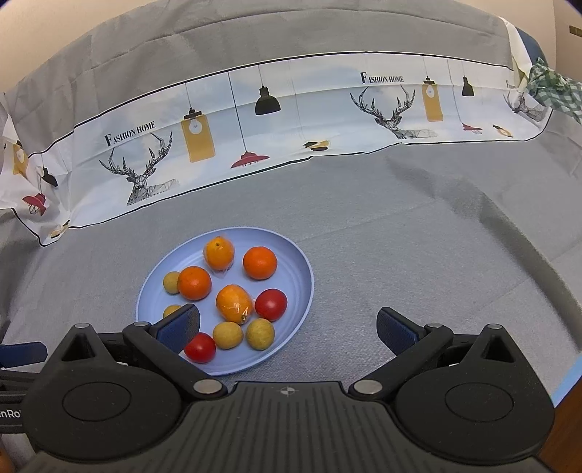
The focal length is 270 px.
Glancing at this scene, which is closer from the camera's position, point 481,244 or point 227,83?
point 481,244

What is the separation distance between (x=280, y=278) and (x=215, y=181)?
0.936 feet

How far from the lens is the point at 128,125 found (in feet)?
1.62

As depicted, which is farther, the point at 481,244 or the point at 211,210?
the point at 211,210

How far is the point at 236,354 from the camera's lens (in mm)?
230

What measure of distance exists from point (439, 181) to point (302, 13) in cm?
48.0

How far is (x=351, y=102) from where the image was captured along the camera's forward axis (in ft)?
1.87

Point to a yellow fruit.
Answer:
(170, 310)

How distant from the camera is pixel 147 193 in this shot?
505mm

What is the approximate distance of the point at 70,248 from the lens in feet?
1.29

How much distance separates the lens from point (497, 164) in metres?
0.44

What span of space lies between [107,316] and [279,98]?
1.762ft

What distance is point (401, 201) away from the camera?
0.38 metres

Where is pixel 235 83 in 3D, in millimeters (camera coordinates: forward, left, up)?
(512, 120, 352)

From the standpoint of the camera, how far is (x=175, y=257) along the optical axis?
326 millimetres

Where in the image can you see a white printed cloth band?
(255, 119)

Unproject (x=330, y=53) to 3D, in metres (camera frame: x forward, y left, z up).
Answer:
(0.508, -0.093, 0.439)

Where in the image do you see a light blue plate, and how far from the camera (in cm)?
(307,287), 26.2 cm

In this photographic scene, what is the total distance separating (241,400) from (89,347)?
5.6cm

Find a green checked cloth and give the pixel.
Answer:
(553, 87)

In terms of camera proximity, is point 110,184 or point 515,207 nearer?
point 515,207
